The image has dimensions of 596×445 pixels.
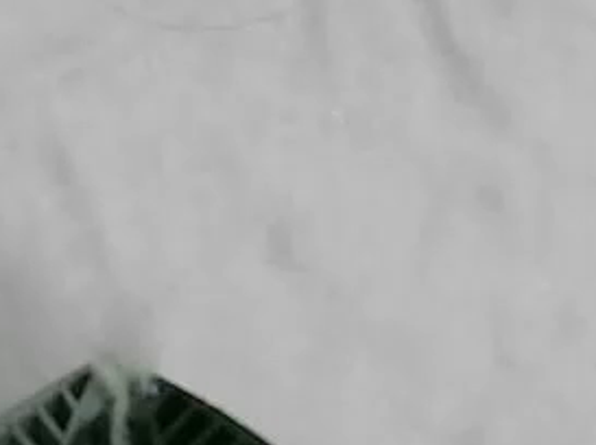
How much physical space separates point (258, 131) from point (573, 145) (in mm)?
45

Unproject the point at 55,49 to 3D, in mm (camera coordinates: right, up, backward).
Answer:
(-36, 26, -146)

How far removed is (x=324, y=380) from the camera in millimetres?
147

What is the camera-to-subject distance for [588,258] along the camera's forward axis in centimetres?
15.2

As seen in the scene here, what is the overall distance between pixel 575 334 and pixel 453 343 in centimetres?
1.8

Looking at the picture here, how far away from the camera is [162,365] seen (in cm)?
14.5

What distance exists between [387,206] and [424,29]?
0.026m

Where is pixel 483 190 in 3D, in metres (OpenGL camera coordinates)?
(0.027, 0.005, -0.151)

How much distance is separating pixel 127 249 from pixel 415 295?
43mm

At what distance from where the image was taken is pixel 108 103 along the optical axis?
0.146 meters

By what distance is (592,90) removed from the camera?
0.153 meters

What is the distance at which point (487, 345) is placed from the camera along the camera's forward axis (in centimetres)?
15.0

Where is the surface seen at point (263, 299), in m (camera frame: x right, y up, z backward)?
(-0.005, -0.011, -0.147)

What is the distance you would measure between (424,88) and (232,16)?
0.099 feet

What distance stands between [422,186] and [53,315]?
5.8 cm

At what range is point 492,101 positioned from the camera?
5.89 inches

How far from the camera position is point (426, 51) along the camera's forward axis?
0.149 m

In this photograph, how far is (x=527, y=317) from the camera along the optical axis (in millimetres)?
151
